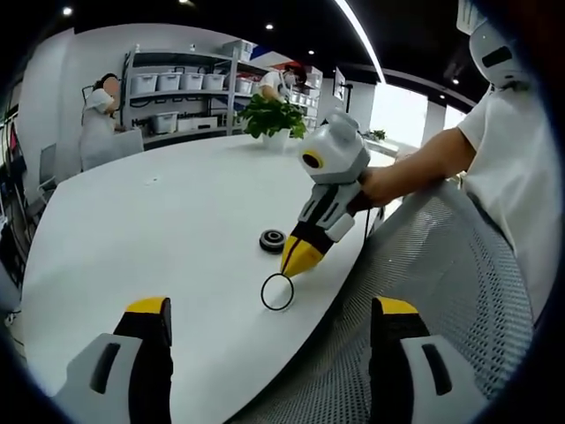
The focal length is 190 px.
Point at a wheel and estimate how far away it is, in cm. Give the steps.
Pixel: (273, 240)
Endpoints: (268, 251), (275, 229)
Span in pixels = √((275 − 268)² + (251 − 229)²) = 23 px
True span ≈ 3.8 cm
Distance = focal length × true span ÷ span in pixels = 190 × 3.8 ÷ 23 = 31.4 cm
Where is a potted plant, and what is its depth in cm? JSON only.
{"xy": [273, 118], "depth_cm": 83.9}
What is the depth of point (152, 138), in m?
1.684
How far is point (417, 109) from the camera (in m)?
3.623
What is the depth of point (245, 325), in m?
0.183
